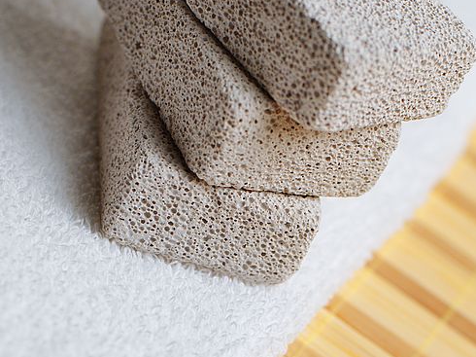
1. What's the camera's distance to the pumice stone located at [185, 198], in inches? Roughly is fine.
12
